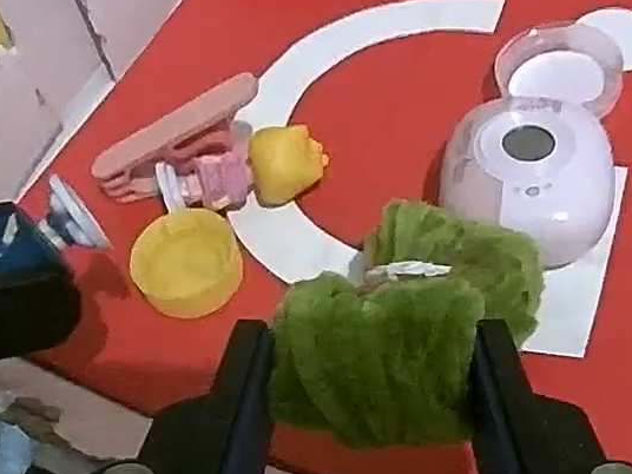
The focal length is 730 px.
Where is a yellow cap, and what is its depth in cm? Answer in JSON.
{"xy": [185, 267], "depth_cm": 19.2}
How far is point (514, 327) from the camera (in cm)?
15.7
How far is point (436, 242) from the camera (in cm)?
15.9
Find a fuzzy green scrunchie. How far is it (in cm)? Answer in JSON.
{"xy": [372, 379], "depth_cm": 10.3}
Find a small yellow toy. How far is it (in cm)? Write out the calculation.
Pixel: (285, 160)
Opposite edges: (250, 169), (328, 160)
Span in pixels = √((328 − 250)² + (169 − 160)²) = 79 px
Physical span ≈ 2.3 cm
Depth = focal length × physical span / span in pixels = 730 × 2.3 / 79 = 21.3 cm
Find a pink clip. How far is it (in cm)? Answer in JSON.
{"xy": [171, 143], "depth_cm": 21.4}
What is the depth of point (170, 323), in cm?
19.2
